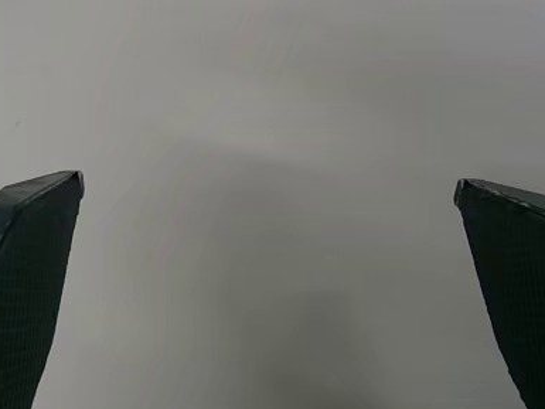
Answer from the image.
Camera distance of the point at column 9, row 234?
~6.7cm
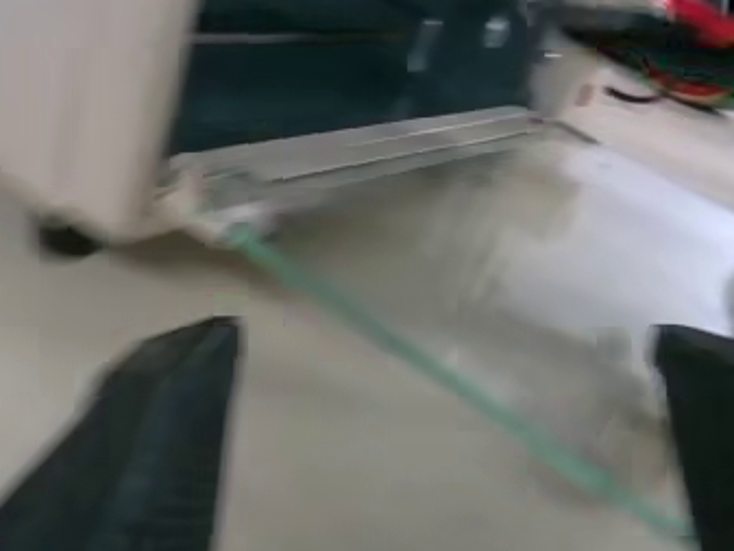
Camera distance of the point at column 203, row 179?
~21.5cm
